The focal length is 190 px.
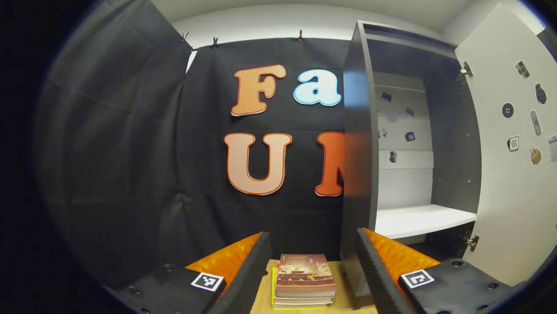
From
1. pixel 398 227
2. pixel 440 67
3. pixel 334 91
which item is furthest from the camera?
pixel 334 91

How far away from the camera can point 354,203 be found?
0.479 meters

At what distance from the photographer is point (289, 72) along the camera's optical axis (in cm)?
82.9

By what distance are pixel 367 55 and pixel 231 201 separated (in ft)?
2.735

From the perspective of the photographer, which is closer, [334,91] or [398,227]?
[398,227]

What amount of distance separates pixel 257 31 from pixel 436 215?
206.0 cm

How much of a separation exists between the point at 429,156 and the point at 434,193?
0.167 m

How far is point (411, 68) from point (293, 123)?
0.563m

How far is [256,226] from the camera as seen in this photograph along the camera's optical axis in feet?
2.647

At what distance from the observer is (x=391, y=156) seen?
1.852 feet

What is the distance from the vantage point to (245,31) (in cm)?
149.8

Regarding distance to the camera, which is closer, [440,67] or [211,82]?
[440,67]

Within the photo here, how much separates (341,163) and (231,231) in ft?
2.098

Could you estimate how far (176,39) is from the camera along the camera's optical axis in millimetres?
769

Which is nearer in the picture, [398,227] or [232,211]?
[398,227]

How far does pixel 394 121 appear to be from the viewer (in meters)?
0.581

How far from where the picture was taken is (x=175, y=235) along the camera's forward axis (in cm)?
72.8

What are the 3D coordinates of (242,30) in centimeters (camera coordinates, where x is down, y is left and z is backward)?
(-151.1, 46.3, -153.3)

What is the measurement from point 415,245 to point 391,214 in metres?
0.264

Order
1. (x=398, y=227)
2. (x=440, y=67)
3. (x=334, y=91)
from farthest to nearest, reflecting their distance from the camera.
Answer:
(x=334, y=91) > (x=440, y=67) > (x=398, y=227)

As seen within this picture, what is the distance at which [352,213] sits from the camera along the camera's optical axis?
49.2cm

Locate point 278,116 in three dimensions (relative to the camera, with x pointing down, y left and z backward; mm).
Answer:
(-202, 2, -803)

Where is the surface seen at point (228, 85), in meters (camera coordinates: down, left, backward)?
(-0.409, 0.271, -0.876)
